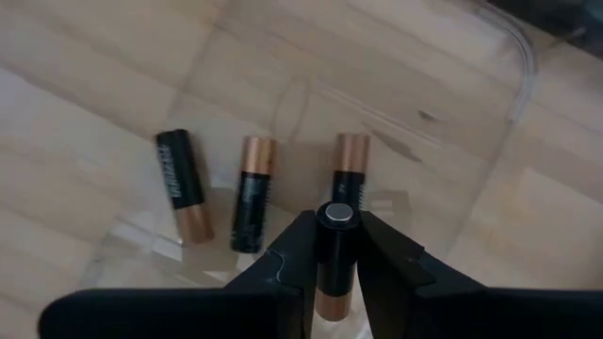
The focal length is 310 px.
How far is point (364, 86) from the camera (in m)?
0.14
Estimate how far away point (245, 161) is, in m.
0.13
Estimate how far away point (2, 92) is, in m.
0.14
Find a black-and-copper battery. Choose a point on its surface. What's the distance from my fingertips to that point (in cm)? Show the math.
Where the fingertips would meet: pixel (333, 223), depth ≈ 10.9 cm
Black-and-copper battery: pixel (246, 235), depth ≈ 12.6 cm
Forward = object depth − fingertip depth = 12.6 − 10.9 = 1.7 cm
Right of the fingertips ≈ -3.4 cm
Down from the fingertips ≈ 0.8 cm
Total distance = √(forward² + right² + down²) = √(1.7² + (-3.4)² + 0.8²) = 3.9 cm
